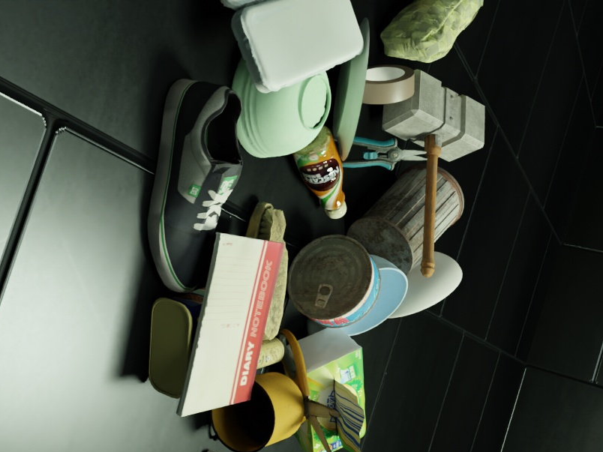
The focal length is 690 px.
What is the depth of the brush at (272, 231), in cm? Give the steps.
Edge pixels: (263, 201), (270, 340)
True size across the line of sight ≈ 18.6 cm
Apparent size = √((270 − 263)² + (340 − 201)²) = 139 px
Depth = focal length × true size ÷ apparent size = 690 × 18.6 ÷ 139 = 92.3 cm
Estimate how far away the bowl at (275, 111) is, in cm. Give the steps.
Edge pixels: (232, 88), (330, 88)
True size across the line of sight ≈ 12.1 cm
Apparent size = 330 − 232 = 98 px
Depth = focal length × true size ÷ apparent size = 690 × 12.1 ÷ 98 = 85.2 cm
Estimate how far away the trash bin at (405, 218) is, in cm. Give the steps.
Edge pixels: (450, 174), (371, 254)
True size across the line of sight ≈ 19.4 cm
Apparent size = √((450 − 371)² + (254 − 174)²) = 112 px
Depth = focal length × true size ÷ apparent size = 690 × 19.4 ÷ 112 = 119.5 cm
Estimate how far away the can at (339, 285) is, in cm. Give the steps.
Edge pixels: (333, 234), (333, 327)
True size across the line of sight ≈ 13.4 cm
Apparent size = 327 − 234 = 93 px
Depth = focal length × true size ÷ apparent size = 690 × 13.4 ÷ 93 = 99.4 cm
